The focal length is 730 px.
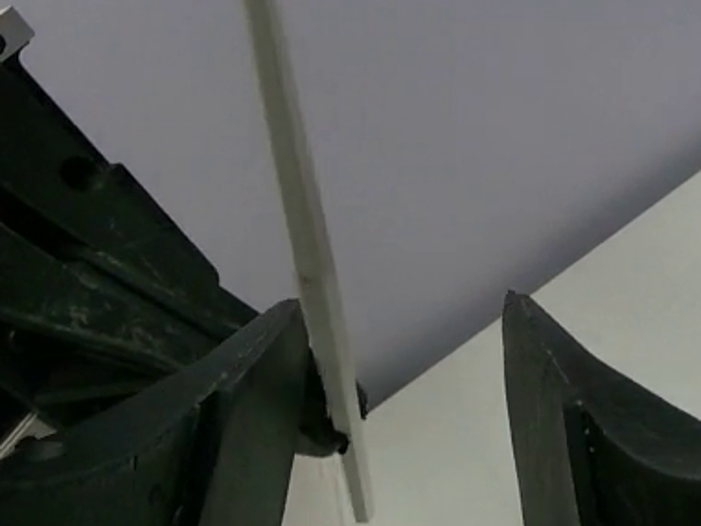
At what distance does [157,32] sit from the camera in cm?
57.5

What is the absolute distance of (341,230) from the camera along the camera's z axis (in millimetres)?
688

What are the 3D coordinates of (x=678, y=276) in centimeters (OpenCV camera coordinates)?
(27.7, 1.2, 59.2)

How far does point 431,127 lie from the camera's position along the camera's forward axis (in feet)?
2.103

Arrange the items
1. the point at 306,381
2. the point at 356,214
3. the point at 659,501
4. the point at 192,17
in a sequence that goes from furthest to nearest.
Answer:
the point at 356,214 > the point at 192,17 > the point at 306,381 > the point at 659,501

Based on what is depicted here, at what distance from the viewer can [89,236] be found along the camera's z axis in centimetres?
16.8

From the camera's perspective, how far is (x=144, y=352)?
0.531 ft

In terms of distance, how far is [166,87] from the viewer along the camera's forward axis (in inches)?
23.63

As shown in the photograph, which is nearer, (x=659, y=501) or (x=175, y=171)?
(x=659, y=501)

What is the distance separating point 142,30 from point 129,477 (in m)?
0.561

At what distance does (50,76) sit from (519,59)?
0.383 meters

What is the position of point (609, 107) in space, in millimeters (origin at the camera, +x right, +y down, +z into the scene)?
(241, -144, 647)

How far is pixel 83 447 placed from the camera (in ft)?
0.261

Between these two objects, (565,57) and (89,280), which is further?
(565,57)

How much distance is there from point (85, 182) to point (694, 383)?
479mm

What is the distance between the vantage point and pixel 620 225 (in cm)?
71.6

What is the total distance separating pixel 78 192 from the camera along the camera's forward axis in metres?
0.171

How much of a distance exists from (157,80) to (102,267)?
465mm

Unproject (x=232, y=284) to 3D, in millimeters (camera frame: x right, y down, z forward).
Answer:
(-110, 19, 706)

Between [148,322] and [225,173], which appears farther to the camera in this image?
[225,173]

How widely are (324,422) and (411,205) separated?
52.7 cm

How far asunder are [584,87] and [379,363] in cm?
34.9

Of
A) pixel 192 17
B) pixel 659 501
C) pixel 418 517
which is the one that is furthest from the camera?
pixel 418 517
